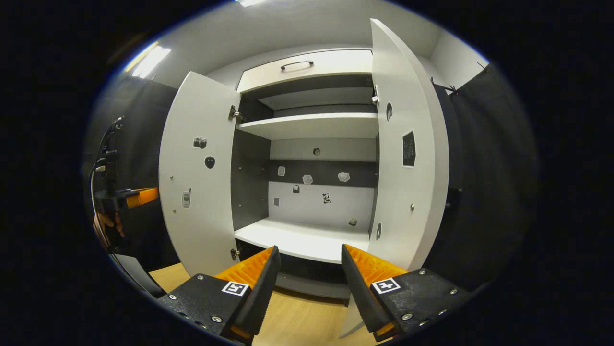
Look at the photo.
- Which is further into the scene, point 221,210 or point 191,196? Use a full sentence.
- Of point 221,210 and point 191,196, the camera is farther from point 221,210.
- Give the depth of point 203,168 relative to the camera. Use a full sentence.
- The photo places point 203,168 at a depth of 36.7 centimeters.
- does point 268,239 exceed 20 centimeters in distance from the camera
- yes
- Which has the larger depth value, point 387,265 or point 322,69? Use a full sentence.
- Measured from the camera, the farther of point 387,265 and point 322,69 is point 322,69.
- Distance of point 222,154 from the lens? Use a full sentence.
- Point 222,154 is at a depth of 43.4 centimeters.
